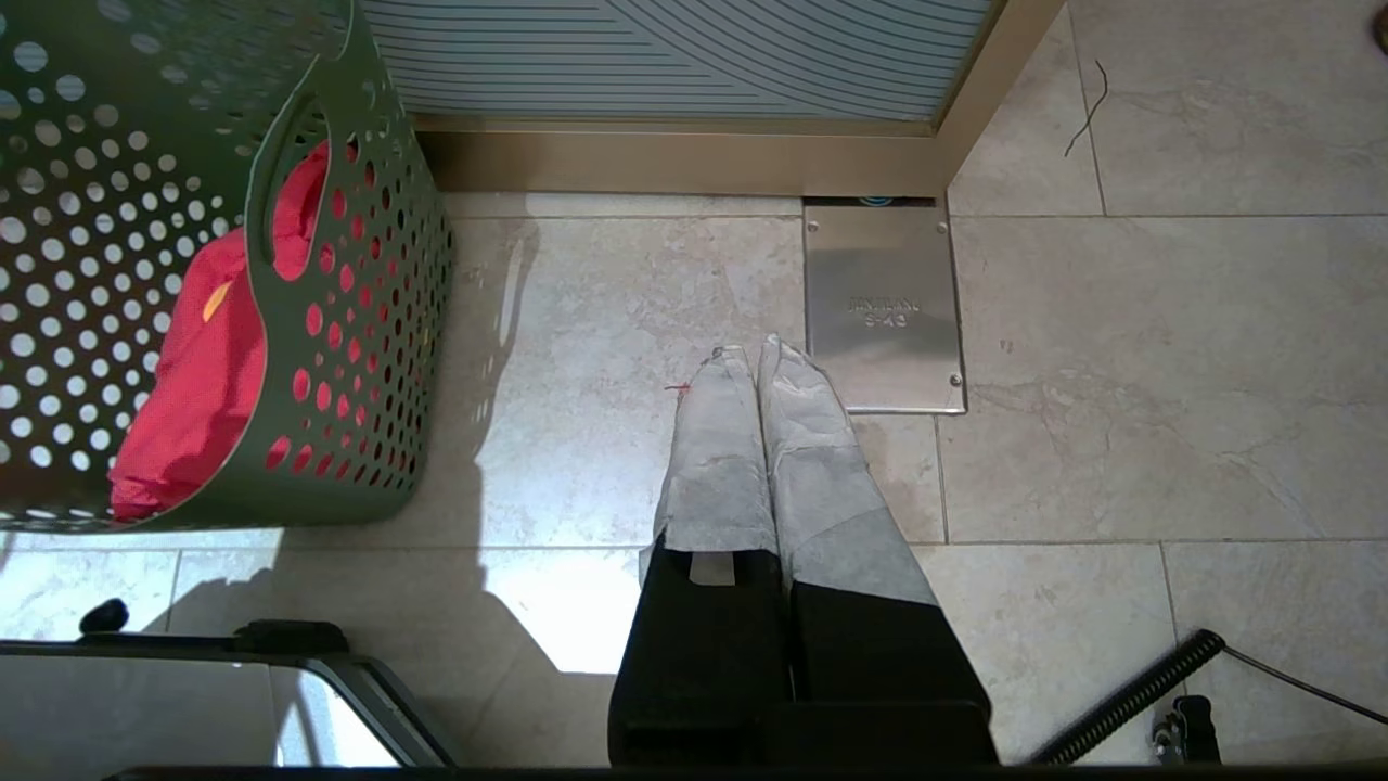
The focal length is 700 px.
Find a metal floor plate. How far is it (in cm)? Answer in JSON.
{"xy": [884, 309], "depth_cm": 73.7}
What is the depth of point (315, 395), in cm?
43.2
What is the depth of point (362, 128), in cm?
46.7
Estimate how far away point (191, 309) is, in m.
0.58
